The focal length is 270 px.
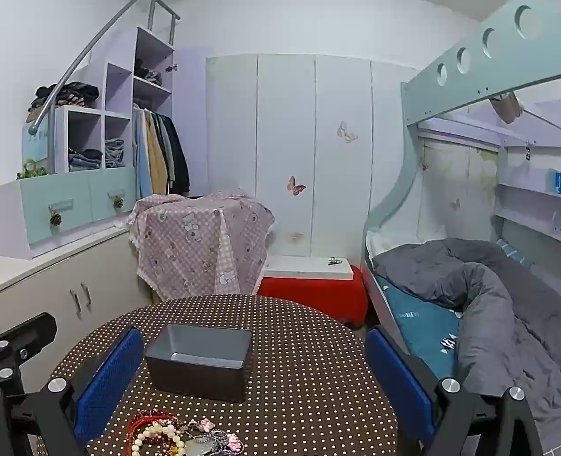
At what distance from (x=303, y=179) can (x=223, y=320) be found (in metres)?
1.407

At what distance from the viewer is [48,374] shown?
560 mm

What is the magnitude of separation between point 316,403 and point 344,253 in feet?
5.308

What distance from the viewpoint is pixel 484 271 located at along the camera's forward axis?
84.1 cm

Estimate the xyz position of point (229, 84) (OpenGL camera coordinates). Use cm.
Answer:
(-32.5, 100.1, -169.1)

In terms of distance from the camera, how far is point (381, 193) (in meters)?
1.773

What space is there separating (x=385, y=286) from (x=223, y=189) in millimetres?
1213

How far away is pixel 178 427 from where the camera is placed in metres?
0.253

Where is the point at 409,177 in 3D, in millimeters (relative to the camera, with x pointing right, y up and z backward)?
(886, 354, -1708)

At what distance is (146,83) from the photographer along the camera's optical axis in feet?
4.361

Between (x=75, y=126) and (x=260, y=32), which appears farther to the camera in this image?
(x=260, y=32)

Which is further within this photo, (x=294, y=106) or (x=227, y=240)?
(x=294, y=106)

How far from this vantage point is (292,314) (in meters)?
0.554

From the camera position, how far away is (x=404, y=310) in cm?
107.8

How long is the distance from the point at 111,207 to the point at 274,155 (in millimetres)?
1076

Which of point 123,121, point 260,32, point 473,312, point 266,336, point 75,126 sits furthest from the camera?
point 260,32

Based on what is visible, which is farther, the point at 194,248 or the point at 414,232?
the point at 414,232

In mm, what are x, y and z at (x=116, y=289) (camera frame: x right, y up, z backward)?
(-712, -261, -1019)

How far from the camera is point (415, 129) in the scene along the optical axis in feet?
5.337

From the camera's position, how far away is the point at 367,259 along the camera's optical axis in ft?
5.723

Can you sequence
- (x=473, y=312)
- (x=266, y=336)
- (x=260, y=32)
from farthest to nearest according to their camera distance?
1. (x=260, y=32)
2. (x=473, y=312)
3. (x=266, y=336)

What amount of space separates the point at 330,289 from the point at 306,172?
772 mm

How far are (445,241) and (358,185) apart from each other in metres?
0.685
